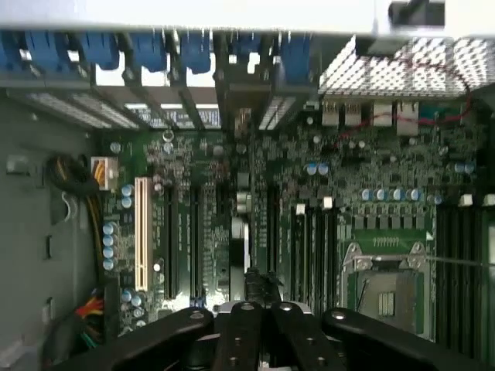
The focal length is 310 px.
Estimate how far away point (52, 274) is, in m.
0.187
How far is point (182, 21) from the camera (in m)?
0.096
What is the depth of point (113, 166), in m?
0.232
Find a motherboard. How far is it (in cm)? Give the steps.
Location: (326, 202)
Edge pixels: (103, 213), (436, 220)
Size in pixels = √((436 - 103)² + (220 - 213)²) = 333 px
Physical size ≈ 27.3 cm
Distance from the camera = focal length × physical size / size in pixels = 310 × 27.3 / 333 = 25.4 cm
